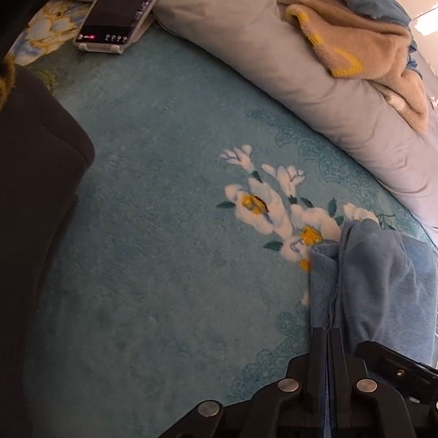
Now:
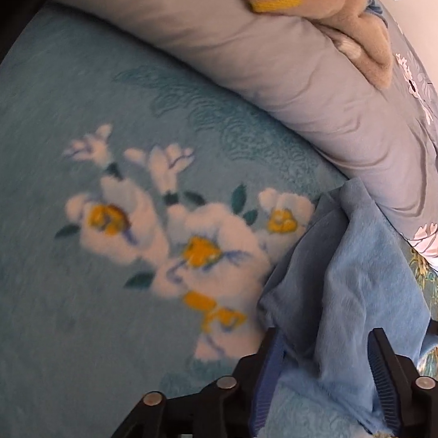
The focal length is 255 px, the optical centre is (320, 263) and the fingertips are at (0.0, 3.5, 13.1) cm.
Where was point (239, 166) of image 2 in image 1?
[331, 187]
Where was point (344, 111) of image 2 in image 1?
[396, 153]
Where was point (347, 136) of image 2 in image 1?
[398, 171]
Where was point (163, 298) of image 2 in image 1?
[287, 260]
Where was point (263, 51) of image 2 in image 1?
[343, 109]
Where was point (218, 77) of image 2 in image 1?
[314, 124]
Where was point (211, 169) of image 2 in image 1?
[315, 186]
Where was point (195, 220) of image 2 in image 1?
[307, 216]
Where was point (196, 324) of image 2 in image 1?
[305, 281]
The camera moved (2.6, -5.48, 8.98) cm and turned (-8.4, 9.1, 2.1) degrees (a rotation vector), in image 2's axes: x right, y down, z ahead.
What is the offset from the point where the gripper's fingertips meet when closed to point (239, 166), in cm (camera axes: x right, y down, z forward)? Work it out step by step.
Match in image 1: (331, 187)
Lens distortion: too large to triangulate
Depth by eye ~ 17.7 cm
Right of the camera ~ -6.1 cm
Down from the camera ~ -7.3 cm
Offset = (right, down, depth) - fingertips = (-6.1, -7.3, 17.7) - (0.0, 3.5, 13.1) = (-6.1, -10.8, 4.6) cm
Between the fingers? no
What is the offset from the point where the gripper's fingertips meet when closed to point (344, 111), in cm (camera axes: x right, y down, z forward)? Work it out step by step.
Match in image 1: (396, 153)
Lens distortion: too large to triangulate
Depth by eye ~ 22.7 cm
Right of the camera ~ 2.4 cm
Down from the camera ~ -15.5 cm
Offset = (right, down, depth) - fingertips = (2.4, -15.5, 22.7) - (0.0, 3.5, 13.1) = (2.4, -19.0, 9.6) cm
Between the fingers? no
